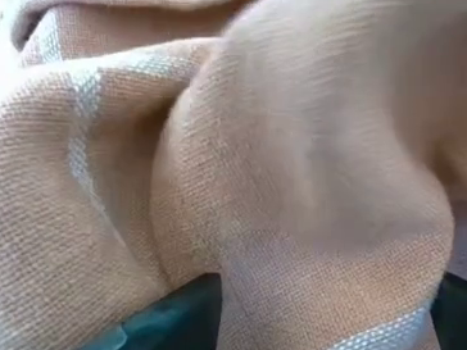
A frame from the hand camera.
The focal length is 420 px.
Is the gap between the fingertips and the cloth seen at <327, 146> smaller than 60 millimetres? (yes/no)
yes

